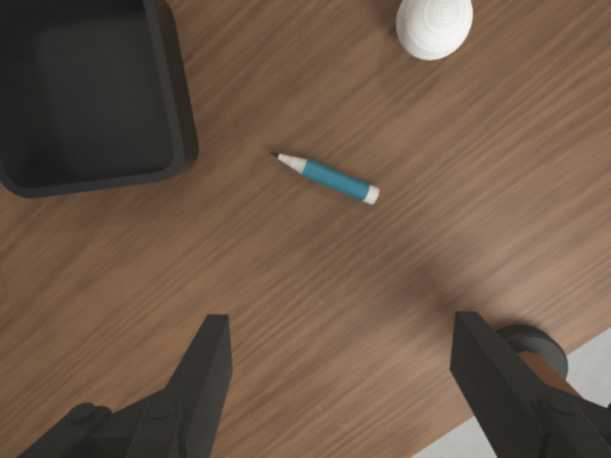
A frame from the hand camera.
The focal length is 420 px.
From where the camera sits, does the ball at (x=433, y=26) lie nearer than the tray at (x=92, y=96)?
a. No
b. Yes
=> b
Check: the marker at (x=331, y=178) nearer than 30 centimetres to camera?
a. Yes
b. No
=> b
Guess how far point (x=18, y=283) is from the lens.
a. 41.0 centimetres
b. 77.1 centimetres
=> a
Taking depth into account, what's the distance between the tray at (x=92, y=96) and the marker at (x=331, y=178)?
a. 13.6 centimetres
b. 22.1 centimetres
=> b
